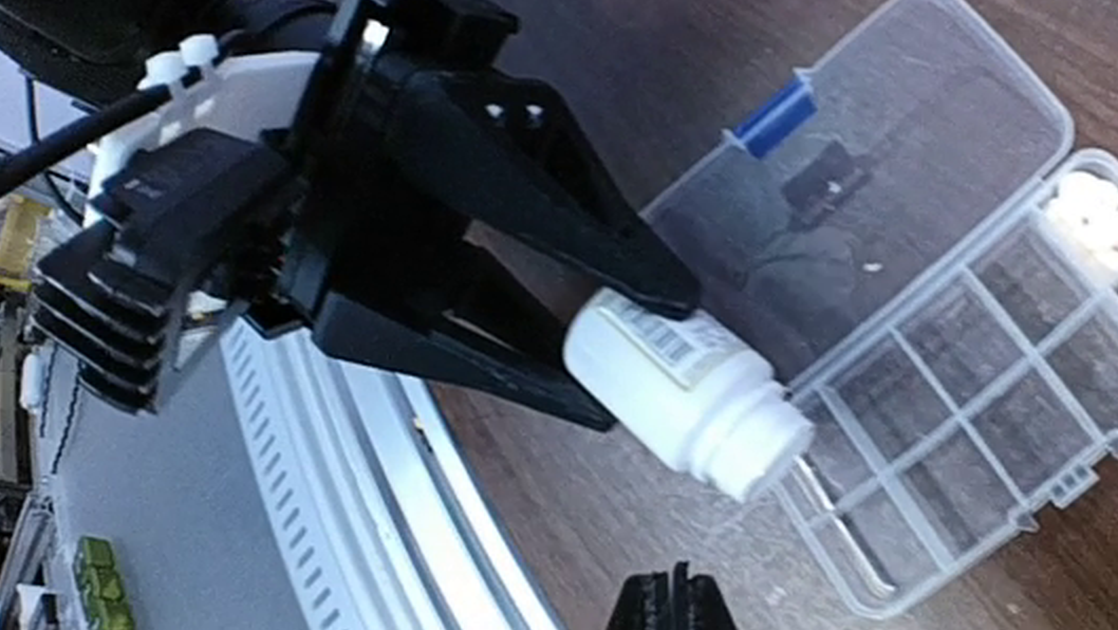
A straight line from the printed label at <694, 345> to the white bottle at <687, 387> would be 1.0 cm long.
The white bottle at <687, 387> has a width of 3.1 cm.
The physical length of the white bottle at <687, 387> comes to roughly 5.8 cm.
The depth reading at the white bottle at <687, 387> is 14.9 cm.
